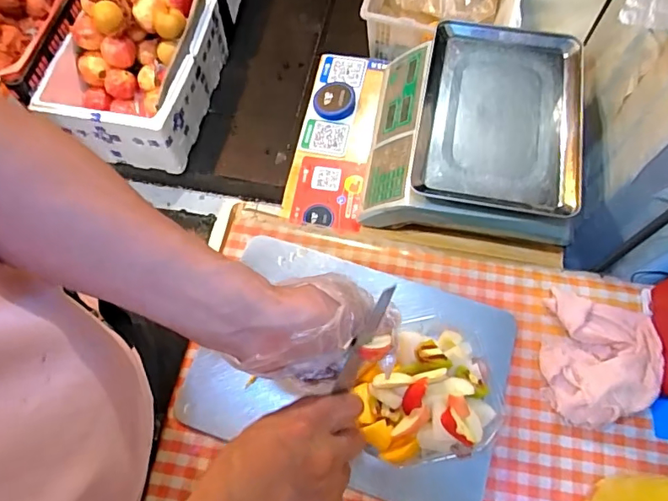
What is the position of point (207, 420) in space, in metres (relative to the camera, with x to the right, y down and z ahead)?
(-0.139, 0.187, 0.547)

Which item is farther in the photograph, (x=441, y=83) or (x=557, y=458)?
(x=441, y=83)

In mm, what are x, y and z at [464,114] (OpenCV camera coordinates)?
(212, -221, 807)

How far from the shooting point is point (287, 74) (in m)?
1.852

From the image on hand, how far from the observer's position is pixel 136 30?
1.531 metres

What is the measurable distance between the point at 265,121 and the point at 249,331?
148.9 cm

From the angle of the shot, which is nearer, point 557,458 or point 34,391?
point 34,391

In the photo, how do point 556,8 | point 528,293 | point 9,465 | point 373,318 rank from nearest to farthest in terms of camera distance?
point 9,465 → point 373,318 → point 528,293 → point 556,8

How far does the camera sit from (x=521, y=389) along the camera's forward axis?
1.846 ft

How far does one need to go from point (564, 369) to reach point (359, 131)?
1.868 feet

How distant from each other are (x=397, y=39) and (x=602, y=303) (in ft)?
3.093

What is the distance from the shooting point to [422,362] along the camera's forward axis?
51.3 cm

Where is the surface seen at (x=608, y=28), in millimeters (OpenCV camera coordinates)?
(451, -365, 816)

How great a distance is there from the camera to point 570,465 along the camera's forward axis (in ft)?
1.744

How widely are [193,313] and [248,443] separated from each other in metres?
0.095

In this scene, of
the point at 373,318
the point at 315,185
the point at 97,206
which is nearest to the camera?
the point at 97,206

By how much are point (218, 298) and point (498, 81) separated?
0.673 metres

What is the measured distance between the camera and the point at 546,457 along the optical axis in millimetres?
534

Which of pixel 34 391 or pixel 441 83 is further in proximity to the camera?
pixel 441 83

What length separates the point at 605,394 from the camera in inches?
20.63

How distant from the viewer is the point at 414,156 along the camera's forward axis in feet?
2.584

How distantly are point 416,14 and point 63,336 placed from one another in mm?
1262

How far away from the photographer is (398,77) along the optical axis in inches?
36.10
